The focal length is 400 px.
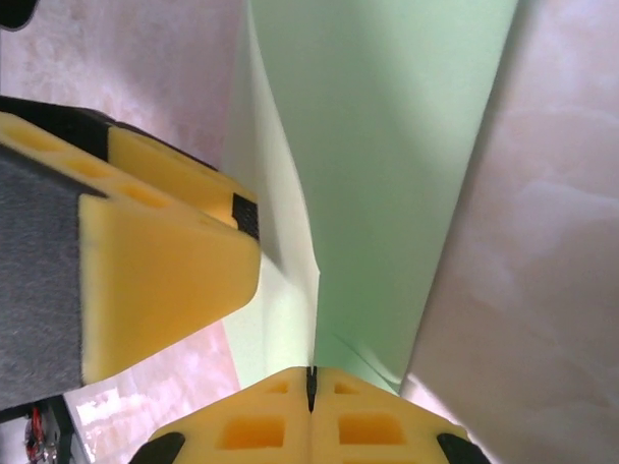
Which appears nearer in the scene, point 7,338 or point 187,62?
point 7,338

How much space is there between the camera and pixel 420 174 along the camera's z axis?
3.78 inches

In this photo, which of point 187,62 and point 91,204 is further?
point 187,62

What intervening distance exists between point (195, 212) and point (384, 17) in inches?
2.65

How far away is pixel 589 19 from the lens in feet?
0.233

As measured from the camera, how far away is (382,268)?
0.105 metres

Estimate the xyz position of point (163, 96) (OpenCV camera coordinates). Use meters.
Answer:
(-0.068, -0.064, 0.188)

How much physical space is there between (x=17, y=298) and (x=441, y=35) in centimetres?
10.0

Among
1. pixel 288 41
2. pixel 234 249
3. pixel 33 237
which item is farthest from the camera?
pixel 288 41

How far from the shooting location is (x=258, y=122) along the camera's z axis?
0.139 metres

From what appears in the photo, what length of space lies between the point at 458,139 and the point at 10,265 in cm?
9.0

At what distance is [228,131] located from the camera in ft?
0.496

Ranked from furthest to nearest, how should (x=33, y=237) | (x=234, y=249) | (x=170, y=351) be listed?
(x=170, y=351) > (x=234, y=249) > (x=33, y=237)

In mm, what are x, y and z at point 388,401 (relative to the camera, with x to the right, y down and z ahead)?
(14, 31, 73)

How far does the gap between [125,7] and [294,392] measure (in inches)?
8.83

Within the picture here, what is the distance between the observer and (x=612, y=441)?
0.071 m

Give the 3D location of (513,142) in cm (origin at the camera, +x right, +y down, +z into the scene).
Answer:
(4.1, -1.8, 8.1)

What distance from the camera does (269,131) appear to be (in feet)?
0.442

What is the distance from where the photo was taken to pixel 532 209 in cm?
7.9

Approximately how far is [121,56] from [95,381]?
203 mm

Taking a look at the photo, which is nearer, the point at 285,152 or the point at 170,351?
the point at 285,152

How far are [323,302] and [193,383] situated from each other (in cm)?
9.6

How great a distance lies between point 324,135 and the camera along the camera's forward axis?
0.117 m
